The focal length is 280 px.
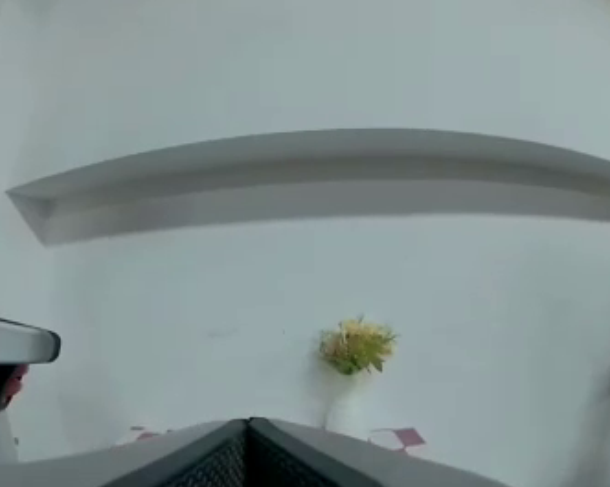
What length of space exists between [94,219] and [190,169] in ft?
1.115

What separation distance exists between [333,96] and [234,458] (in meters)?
0.668

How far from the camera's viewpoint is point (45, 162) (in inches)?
21.48

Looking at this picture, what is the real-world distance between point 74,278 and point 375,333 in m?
0.863

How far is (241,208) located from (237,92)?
283mm

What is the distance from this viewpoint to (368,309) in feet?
2.299

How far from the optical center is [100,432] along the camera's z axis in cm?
59.3

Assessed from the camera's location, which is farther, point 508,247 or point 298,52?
point 508,247

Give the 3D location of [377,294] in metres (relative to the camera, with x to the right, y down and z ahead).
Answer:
(0.189, 0.129, 0.708)

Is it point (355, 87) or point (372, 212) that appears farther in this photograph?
point (372, 212)

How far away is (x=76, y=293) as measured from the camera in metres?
0.656

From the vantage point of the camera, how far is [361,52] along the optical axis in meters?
0.629

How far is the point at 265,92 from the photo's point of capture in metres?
0.596

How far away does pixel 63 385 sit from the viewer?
1.990 ft

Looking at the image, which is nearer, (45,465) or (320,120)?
(45,465)

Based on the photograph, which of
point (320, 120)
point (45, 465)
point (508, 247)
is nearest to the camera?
point (45, 465)

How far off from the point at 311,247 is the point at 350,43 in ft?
1.702

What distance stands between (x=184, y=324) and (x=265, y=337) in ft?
0.727

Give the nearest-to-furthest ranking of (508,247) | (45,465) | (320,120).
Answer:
(45,465) < (320,120) < (508,247)

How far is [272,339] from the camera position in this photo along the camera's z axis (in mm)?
675

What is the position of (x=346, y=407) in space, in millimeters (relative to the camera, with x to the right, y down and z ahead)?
(105, 365, 566)

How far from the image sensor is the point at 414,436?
0.610 m

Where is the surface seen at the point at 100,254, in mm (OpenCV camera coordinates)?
(-595, 16, 678)
